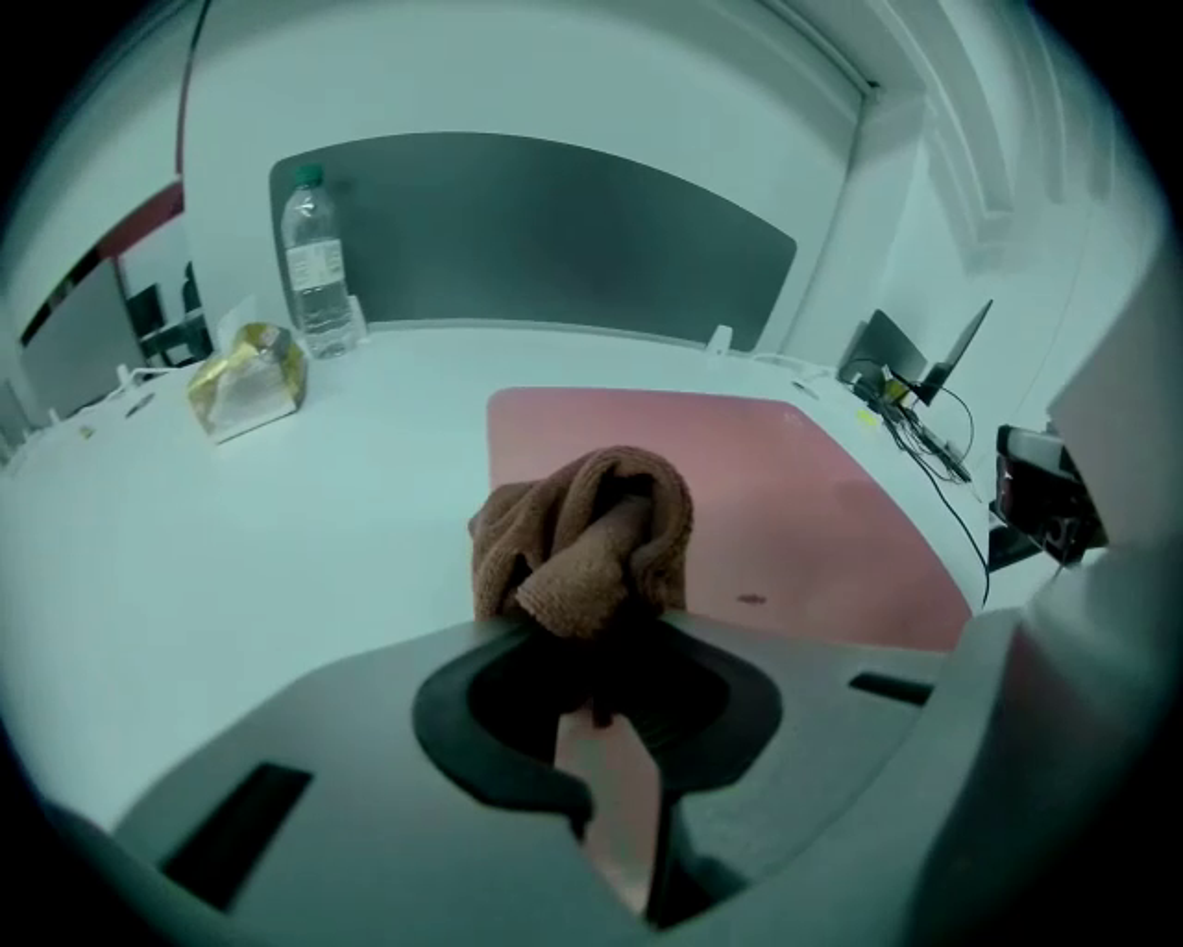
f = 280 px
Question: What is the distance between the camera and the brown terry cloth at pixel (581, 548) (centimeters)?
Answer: 8.3 cm

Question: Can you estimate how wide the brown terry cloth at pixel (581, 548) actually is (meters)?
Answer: 0.053 m

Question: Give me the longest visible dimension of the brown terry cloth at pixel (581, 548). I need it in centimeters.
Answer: 7.6 cm

